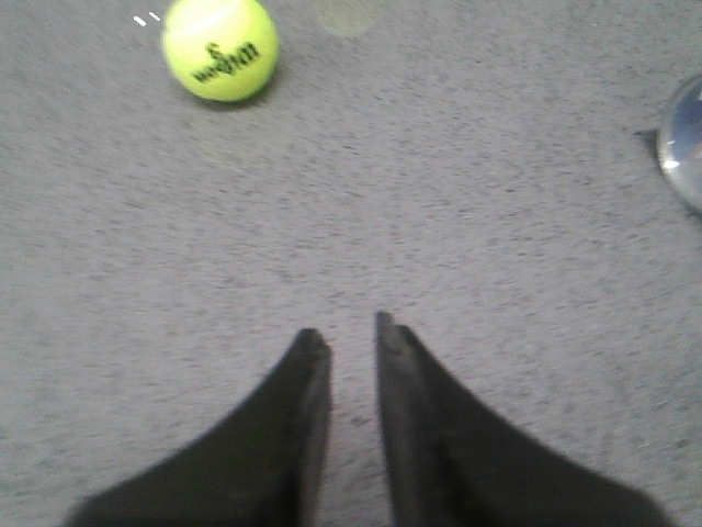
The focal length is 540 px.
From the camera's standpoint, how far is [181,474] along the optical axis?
0.065 metres

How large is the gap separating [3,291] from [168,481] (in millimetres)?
254

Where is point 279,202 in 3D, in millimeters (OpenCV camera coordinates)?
(-41, -20, 299)

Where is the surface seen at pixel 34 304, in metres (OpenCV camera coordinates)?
(-0.154, 0.032, 0.264)

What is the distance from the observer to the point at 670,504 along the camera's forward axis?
0.689 ft

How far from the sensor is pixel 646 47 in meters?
0.373

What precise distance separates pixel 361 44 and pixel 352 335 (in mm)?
224

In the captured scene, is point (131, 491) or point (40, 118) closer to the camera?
point (131, 491)

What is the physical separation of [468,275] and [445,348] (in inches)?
1.67

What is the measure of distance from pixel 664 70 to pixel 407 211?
8.26 inches

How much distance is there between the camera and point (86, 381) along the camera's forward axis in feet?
0.791

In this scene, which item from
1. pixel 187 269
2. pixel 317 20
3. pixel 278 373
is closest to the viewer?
pixel 278 373

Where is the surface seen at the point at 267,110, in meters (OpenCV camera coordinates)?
(-0.054, -0.082, 0.343)

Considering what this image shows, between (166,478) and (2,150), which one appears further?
(2,150)

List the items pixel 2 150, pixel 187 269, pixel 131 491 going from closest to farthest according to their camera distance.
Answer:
pixel 131 491
pixel 187 269
pixel 2 150

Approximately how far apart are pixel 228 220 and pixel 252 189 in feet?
0.079

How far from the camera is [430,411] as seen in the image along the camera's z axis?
0.256 ft

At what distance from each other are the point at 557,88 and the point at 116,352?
302mm

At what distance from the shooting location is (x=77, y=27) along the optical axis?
39.7cm

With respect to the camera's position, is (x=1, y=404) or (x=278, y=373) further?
(x=1, y=404)

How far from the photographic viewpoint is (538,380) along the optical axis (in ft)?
0.784

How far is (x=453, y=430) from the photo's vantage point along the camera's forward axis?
7.3 cm

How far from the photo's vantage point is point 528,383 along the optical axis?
238 mm
